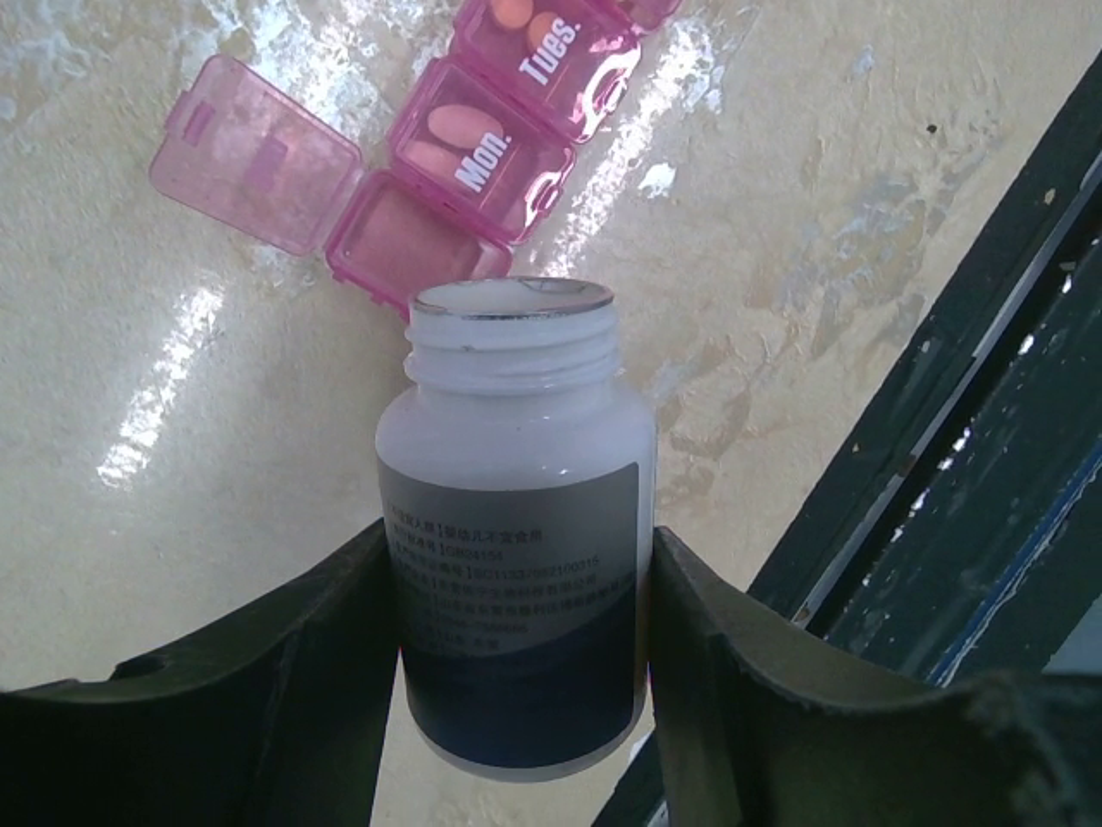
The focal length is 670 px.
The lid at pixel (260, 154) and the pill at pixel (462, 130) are 4.5 cm apart.
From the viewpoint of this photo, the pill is 15.2 cm away.
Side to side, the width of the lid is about 2.7 cm.
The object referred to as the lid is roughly 3.9 cm long.
